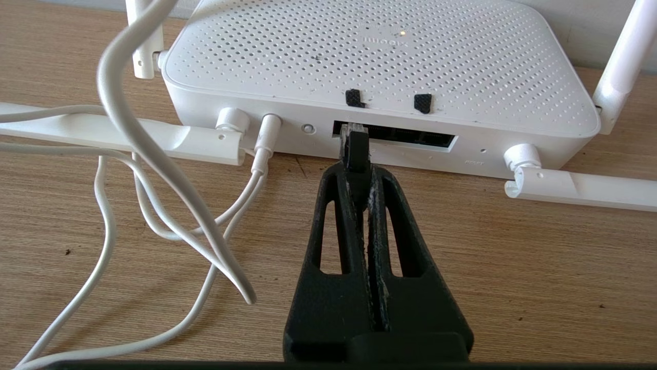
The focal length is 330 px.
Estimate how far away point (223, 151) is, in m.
0.143
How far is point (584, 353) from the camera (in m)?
0.132
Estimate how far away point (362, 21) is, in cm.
18.4
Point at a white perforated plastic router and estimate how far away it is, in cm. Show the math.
Pixel: (265, 57)
Opposite edges: (168, 88), (583, 88)
Span in pixels = 583 - 168 = 415 px
Actual span: about 20.6 cm
Distance = focal length * actual span / span in pixels = 330 * 20.6 / 415 = 16.4 cm
